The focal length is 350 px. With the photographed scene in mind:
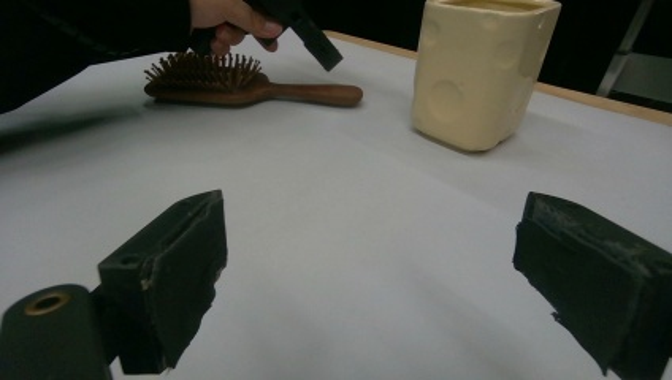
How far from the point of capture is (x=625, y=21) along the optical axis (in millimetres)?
1318

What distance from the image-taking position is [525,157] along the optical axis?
0.943ft

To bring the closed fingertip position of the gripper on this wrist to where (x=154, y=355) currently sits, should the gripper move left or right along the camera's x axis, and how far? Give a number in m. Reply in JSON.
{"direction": "left", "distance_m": 0.042}

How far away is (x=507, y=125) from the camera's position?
0.284 m

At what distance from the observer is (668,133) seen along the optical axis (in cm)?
32.0

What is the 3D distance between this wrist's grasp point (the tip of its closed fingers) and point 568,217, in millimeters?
56

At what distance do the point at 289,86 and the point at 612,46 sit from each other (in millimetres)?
1594

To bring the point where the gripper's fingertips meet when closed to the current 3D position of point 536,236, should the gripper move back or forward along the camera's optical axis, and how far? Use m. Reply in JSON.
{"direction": "back", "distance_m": 0.026}

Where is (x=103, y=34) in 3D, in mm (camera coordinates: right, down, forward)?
(-183, -123, 270)

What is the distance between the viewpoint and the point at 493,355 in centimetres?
15.4

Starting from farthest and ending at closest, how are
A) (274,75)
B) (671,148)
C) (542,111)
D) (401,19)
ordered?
(401,19) > (274,75) > (542,111) > (671,148)

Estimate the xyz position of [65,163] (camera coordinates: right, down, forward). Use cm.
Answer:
(-22.6, -2.2, 28.7)

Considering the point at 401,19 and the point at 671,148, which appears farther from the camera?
the point at 401,19

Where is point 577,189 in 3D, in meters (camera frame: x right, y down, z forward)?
(0.179, 0.000, 0.252)

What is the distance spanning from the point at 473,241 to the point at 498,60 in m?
0.128

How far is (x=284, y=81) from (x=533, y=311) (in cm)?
36.6

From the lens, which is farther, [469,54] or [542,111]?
[542,111]

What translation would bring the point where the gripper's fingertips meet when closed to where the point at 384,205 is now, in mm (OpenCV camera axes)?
(25, 4, 128)

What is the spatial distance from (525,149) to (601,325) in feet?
0.862

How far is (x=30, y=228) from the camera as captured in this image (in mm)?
225

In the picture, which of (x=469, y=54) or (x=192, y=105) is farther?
(x=192, y=105)

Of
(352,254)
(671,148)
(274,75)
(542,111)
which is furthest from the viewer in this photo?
(274,75)

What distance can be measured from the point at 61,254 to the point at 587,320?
257 millimetres

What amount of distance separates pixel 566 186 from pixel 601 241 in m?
0.221

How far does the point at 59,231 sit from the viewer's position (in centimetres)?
22.2

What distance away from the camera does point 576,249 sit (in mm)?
74

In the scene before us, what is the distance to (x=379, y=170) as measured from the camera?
27.3cm
